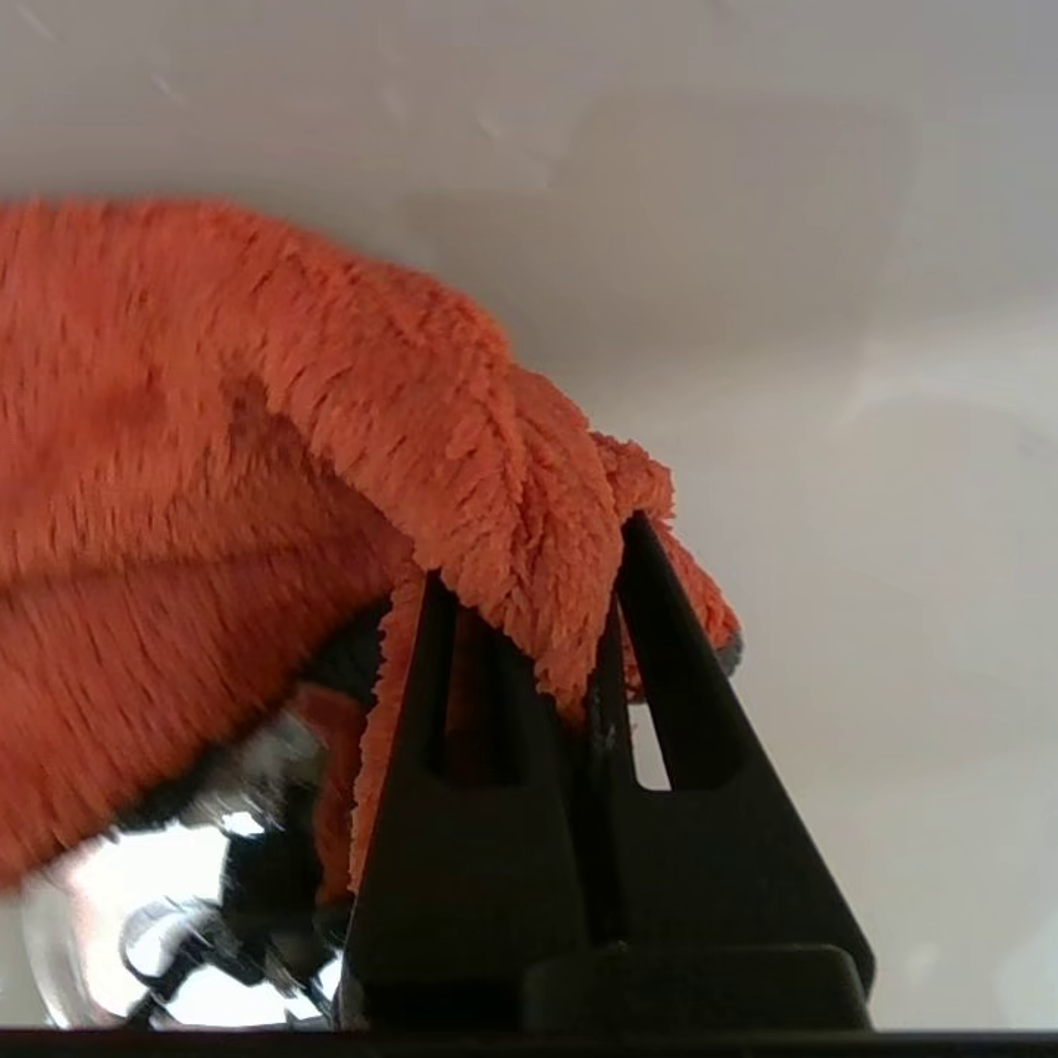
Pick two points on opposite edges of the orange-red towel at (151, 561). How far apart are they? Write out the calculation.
Physical span ≈ 8.7 cm
Edge pixels: (110, 203), (177, 775)
Span in the image = √((177 − 110)² + (775 − 203)²) = 576 px
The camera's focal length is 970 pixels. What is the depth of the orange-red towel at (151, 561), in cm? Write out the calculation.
Depth = focal length × physical span ÷ span in the image = 970 × 8.7 ÷ 576 = 14.7 cm
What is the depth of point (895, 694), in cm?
18.6
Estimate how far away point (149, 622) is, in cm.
14.7
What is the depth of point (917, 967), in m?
0.181
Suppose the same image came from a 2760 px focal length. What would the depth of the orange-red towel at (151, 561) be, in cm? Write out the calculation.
Depth = focal length × physical span ÷ span in the image = 2760 × 8.7 ÷ 576 = 41.7 cm
